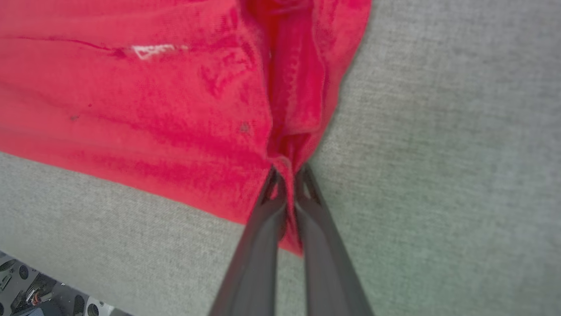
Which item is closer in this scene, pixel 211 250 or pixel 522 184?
pixel 522 184

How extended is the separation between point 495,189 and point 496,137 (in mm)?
19

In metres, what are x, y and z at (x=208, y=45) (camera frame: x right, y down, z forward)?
(-0.029, -0.046, 0.100)

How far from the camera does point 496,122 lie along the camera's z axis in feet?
0.272

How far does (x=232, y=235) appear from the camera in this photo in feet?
0.359

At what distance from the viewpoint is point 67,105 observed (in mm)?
121

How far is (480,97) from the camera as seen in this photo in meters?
0.084

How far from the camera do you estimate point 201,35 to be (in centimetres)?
9.9

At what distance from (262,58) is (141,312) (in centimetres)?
13.7

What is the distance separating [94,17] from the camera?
0.370ft

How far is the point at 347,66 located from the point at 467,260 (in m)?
0.086

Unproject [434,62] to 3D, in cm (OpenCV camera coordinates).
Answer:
(5.6, -3.5, 8.6)

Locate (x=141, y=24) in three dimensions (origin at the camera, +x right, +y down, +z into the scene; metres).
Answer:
(-0.059, -0.057, 0.104)

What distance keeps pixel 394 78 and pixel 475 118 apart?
3.2 centimetres

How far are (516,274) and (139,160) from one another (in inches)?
6.38

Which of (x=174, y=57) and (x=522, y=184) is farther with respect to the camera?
(x=174, y=57)

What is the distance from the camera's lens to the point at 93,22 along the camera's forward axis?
4.37 inches

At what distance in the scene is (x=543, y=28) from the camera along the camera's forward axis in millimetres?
78

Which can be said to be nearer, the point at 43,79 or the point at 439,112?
the point at 439,112

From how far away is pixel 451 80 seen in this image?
0.280 ft

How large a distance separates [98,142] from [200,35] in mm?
72
